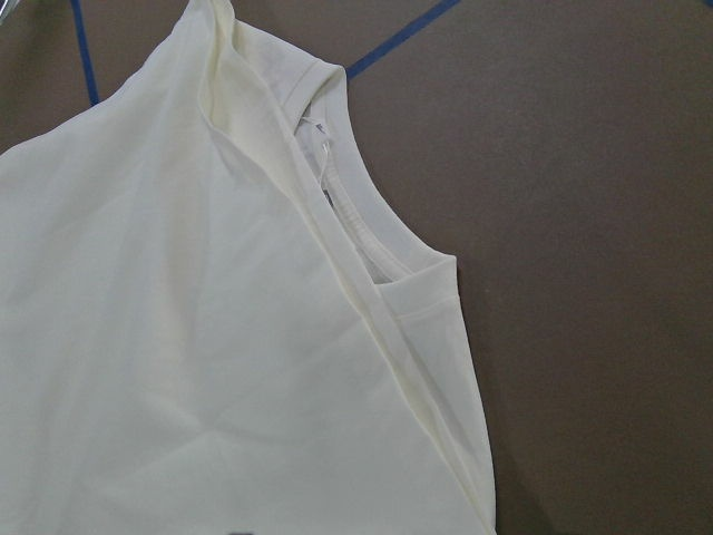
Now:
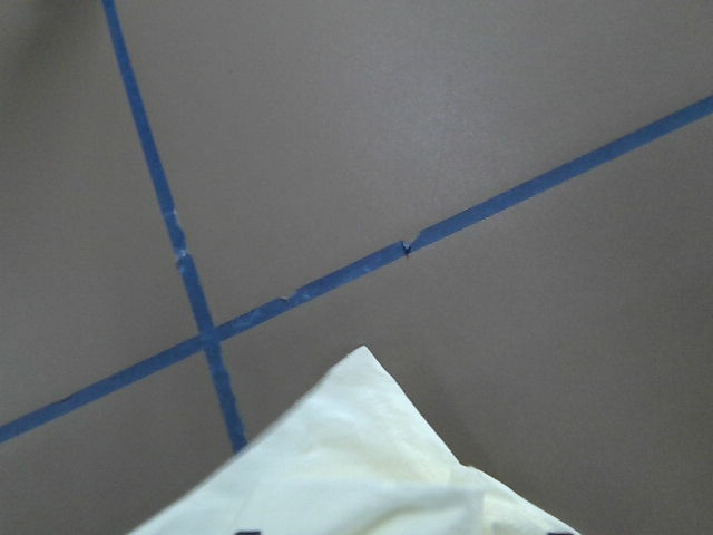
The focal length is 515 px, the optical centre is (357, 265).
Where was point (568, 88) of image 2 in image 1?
out of view
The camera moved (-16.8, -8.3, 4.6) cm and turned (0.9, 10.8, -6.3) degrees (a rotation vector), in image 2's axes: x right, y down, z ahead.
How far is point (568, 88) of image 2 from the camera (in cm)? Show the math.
In image 1: out of view, so can't triangulate
Depth ≈ 32.7 cm
